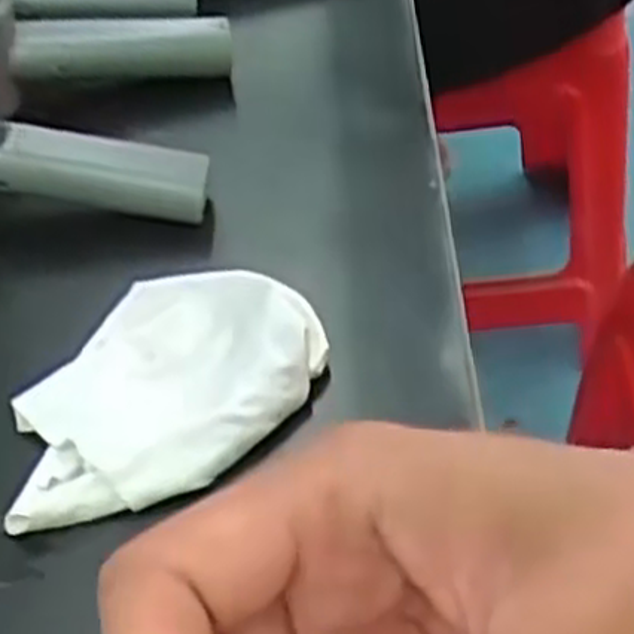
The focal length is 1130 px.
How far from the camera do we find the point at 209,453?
399 mm

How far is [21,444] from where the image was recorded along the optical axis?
1.376ft

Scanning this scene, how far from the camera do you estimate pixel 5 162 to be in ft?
1.615

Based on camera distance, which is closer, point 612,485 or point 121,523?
point 612,485

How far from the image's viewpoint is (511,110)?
1.707 m

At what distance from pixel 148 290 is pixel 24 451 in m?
0.086

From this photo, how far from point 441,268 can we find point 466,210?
1271 mm

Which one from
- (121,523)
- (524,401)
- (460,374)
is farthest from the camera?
(524,401)

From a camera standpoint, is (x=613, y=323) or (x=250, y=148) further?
(x=613, y=323)

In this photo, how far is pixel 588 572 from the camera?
0.540 ft

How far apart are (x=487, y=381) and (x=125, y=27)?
0.892 meters

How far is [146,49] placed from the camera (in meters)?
0.586

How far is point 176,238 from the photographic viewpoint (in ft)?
1.686

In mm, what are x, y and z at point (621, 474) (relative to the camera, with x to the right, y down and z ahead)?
(51, 26, 188)

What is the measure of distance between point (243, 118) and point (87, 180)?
0.139 meters

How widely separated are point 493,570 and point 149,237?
1.217 ft

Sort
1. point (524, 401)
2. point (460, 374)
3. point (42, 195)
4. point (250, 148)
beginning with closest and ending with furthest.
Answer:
point (460, 374), point (42, 195), point (250, 148), point (524, 401)

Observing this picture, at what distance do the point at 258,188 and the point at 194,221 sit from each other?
6.2cm

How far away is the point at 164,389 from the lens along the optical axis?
1.384 feet

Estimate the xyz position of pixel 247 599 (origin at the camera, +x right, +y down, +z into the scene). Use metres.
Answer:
(-0.010, 0.043, 0.170)

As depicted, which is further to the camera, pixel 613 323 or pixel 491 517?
pixel 613 323

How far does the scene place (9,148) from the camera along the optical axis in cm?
49.7

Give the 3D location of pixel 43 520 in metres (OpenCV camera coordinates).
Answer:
(-0.094, 0.070, 0.389)
